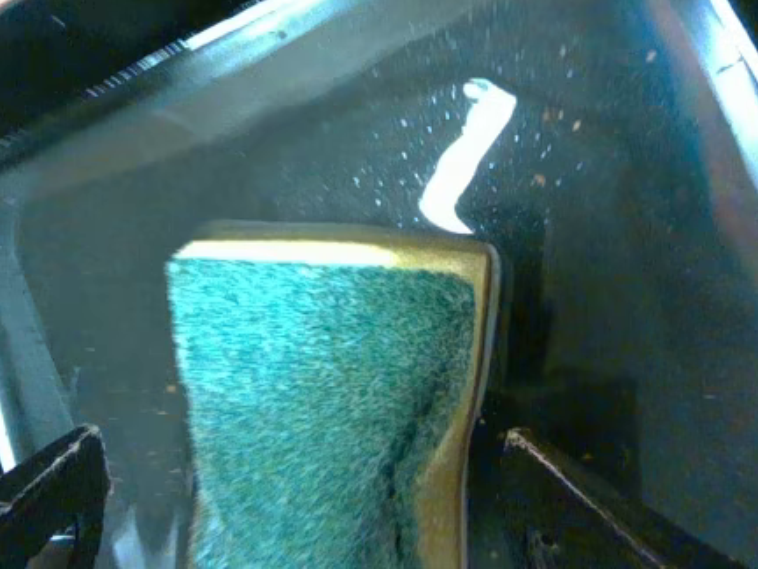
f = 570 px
- Looking through the gripper camera, what's the vertical distance between the gripper's aim line and the sponge at (323, 374)?
- 1cm up
